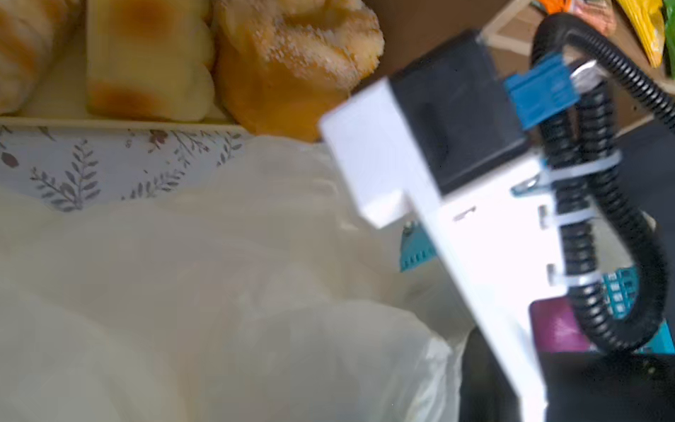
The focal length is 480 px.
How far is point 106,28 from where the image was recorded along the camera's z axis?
335 mm

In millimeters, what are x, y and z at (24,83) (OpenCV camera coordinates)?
(-180, -69, 327)

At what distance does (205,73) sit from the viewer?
14.14 inches

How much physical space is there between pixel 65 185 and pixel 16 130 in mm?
42

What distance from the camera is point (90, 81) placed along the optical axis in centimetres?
32.8

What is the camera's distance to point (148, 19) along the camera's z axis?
1.137ft

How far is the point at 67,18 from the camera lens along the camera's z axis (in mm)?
342

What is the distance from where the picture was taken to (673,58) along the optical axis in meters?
0.41

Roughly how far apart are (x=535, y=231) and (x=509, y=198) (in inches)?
0.51

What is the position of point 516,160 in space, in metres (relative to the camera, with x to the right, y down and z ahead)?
(0.041, -0.011, 0.104)

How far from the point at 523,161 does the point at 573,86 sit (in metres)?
0.02

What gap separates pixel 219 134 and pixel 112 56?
0.297 ft

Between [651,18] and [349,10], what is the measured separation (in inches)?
10.52

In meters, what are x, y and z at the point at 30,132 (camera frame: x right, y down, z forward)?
(-0.189, -0.045, 0.349)

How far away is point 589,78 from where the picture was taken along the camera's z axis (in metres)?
0.11

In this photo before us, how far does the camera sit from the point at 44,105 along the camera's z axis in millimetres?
352

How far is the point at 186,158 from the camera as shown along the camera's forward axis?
385 millimetres

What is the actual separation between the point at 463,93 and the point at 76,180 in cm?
31.1
